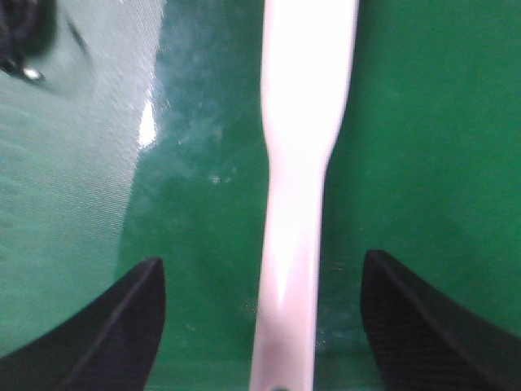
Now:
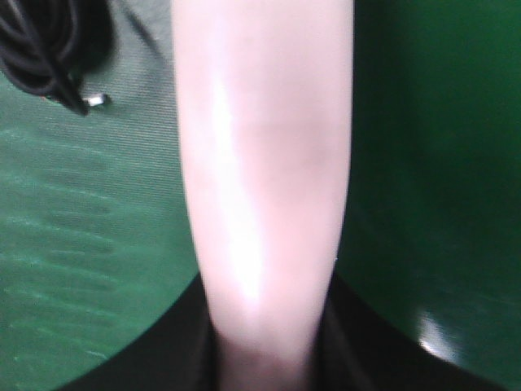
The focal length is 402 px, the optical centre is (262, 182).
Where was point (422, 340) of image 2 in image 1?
hidden
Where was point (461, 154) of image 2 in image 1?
hidden
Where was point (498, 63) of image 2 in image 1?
hidden
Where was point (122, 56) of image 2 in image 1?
[58, 48]
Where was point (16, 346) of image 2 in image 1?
out of view
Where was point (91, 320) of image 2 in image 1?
out of view
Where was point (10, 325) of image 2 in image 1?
out of view
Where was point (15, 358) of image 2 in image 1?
out of view
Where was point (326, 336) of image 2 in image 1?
on the gripper
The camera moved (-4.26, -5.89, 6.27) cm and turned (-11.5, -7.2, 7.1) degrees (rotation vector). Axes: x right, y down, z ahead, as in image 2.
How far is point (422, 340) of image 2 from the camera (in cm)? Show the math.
Same point in image 1: hidden, so can't triangulate
Estimated depth ≈ 18.8 cm
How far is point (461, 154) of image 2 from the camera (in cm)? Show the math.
Same point in image 1: hidden, so can't triangulate
Estimated depth ≈ 16.3 cm
